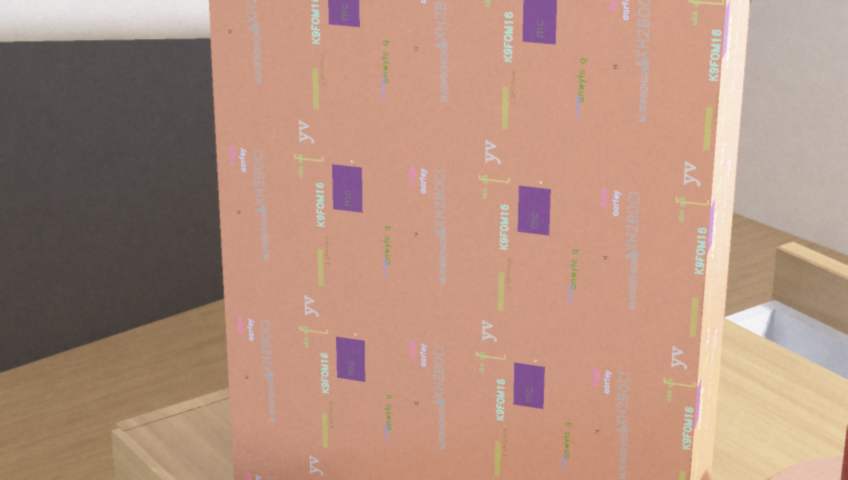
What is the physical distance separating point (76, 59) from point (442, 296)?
3.129 metres

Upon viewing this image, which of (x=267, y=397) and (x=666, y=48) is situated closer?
(x=666, y=48)

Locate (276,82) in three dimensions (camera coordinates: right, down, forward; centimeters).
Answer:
(-4.8, -5.1, 53.0)

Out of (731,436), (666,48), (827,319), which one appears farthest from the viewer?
(827,319)

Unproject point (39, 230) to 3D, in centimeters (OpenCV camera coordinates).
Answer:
(-85.0, -2.1, 362.0)

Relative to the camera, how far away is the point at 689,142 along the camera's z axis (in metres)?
0.496

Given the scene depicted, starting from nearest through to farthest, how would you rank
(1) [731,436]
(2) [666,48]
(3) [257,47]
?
(2) [666,48], (3) [257,47], (1) [731,436]

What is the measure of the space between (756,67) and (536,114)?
12.953 feet

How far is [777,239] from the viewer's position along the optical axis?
171.75 inches

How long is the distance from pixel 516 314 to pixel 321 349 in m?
0.073

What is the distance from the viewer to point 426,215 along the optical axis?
0.532 m

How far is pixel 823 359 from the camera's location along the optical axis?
81.4cm

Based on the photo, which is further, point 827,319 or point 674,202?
point 827,319

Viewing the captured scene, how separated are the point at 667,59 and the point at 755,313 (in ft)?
1.203

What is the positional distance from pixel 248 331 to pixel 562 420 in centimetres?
11.4

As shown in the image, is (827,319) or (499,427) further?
(827,319)

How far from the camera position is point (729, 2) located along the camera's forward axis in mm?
483

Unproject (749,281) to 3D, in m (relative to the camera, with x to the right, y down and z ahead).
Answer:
(0.818, 0.104, 4.118)

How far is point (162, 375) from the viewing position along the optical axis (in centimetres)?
365.7

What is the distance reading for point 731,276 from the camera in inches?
163.20

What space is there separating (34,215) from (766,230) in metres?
1.960

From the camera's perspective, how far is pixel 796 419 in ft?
2.140

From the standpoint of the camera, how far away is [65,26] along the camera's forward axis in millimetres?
1129
